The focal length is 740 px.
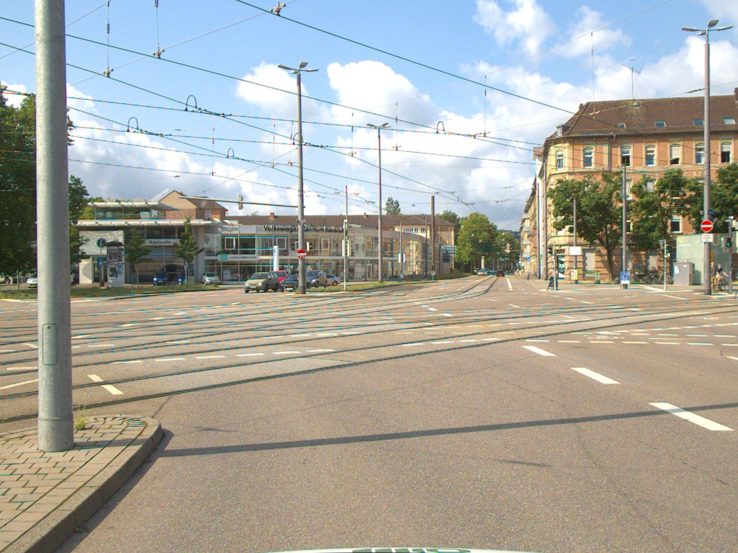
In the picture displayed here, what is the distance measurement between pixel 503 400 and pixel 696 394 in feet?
9.02

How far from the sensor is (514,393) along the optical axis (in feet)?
31.8

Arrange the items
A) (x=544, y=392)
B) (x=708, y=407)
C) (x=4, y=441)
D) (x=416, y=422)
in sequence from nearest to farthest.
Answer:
(x=4, y=441) < (x=416, y=422) < (x=708, y=407) < (x=544, y=392)

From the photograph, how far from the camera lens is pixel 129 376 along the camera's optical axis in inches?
443

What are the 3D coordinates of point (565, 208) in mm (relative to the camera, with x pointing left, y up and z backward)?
(-20100, 6600, -75968)

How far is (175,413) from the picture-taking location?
7.52 meters

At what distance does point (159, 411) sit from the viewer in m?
7.54

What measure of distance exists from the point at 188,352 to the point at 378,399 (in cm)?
636

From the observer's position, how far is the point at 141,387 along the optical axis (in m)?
9.90

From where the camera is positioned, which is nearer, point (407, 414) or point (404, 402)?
point (407, 414)

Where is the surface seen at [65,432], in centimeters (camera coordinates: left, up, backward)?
(267, -131, -657)

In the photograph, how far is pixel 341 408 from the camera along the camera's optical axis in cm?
865

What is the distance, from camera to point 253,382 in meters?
10.5

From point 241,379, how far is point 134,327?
1166 centimetres

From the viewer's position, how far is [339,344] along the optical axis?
16.0 metres

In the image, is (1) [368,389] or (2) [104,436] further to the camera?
(1) [368,389]

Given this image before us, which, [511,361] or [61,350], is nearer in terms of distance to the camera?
[511,361]

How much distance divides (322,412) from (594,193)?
68.9m

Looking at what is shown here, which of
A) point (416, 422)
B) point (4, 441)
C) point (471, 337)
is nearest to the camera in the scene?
point (4, 441)

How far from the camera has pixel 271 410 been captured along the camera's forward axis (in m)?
8.44

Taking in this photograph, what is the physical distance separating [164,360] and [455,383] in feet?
17.8

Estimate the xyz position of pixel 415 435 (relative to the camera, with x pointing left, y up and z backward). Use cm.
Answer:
(-46, -148, -729)

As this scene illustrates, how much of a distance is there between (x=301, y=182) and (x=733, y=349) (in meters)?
35.3
